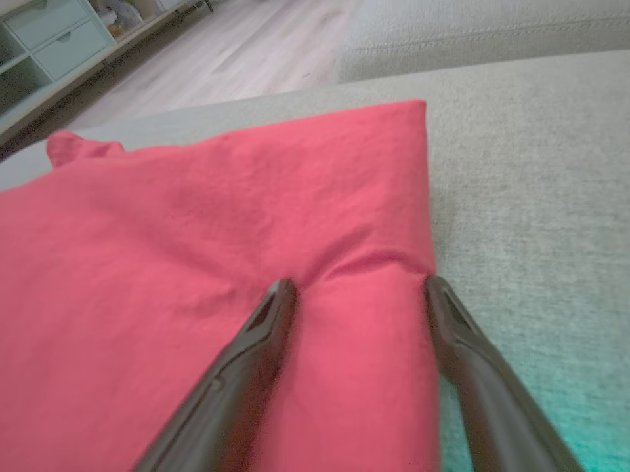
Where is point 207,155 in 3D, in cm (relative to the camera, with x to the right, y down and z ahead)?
(-3.9, -2.9, 12.6)

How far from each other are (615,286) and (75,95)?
278.9 cm

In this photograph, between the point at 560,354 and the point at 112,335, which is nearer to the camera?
the point at 560,354

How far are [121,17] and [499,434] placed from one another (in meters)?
2.830

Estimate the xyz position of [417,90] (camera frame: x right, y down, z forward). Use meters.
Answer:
(0.067, -0.096, 0.213)

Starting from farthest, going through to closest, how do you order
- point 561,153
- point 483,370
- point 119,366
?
point 561,153 → point 119,366 → point 483,370

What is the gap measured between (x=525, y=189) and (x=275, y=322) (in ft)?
0.347

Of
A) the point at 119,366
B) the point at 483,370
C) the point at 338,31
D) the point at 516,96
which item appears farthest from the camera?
the point at 338,31

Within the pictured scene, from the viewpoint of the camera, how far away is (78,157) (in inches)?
6.86

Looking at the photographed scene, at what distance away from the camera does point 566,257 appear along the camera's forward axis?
0.094 m

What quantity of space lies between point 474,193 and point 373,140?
0.156ft

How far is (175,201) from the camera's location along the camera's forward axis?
0.408 feet

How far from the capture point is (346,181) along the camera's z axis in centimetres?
10.9

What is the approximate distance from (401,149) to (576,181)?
70 mm

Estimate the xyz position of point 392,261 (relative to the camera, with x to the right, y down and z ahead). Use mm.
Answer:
(23, 8, 96)

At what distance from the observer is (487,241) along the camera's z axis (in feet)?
0.352

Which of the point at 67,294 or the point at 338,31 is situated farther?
the point at 338,31

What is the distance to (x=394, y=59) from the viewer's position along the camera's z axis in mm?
390

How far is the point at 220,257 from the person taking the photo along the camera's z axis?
11.5cm

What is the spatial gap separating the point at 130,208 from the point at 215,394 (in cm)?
8.7

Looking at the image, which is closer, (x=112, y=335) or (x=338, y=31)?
(x=112, y=335)

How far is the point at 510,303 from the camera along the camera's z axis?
91 millimetres

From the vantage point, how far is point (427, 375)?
0.253 ft
